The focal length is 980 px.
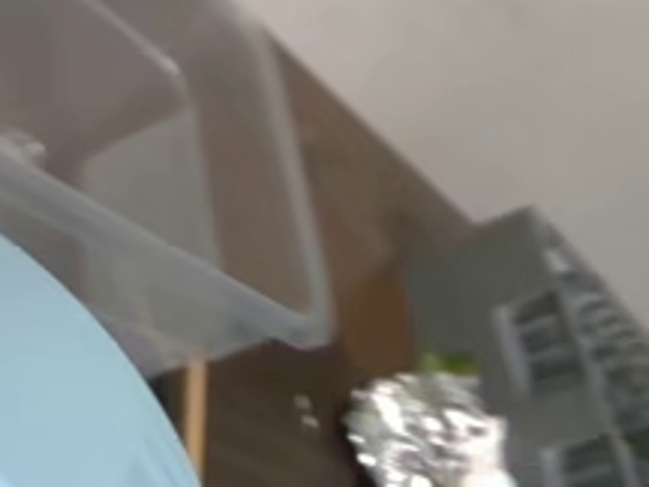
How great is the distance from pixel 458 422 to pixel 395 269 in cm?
15.4

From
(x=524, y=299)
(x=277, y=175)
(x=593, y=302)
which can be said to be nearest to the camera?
(x=277, y=175)

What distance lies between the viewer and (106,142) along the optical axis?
36.3 centimetres

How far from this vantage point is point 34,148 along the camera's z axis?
14.32 inches

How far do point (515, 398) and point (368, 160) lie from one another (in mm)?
222

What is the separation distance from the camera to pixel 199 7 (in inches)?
13.16

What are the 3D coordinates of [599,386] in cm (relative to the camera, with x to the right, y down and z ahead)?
(15.9, 8.3, 59.6)

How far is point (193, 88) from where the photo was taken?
350 millimetres

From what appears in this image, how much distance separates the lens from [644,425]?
840 millimetres

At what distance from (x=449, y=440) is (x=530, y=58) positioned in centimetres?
35.5

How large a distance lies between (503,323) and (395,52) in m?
0.214

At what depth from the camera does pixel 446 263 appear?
67.7 centimetres

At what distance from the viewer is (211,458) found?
386mm

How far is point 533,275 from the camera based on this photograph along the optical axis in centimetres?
64.3

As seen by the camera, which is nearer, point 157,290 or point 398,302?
point 157,290

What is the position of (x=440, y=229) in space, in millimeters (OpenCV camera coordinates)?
(94, -12, 831)

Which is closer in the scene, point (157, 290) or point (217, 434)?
point (157, 290)

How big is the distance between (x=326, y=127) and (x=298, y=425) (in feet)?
0.944

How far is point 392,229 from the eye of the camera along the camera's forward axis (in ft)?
2.380

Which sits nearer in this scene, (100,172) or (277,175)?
(277,175)

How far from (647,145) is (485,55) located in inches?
9.03

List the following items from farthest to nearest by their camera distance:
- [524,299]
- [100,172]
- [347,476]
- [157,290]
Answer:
1. [524,299]
2. [347,476]
3. [100,172]
4. [157,290]

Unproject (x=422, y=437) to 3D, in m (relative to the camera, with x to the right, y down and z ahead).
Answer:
(0.047, 0.097, 0.502)
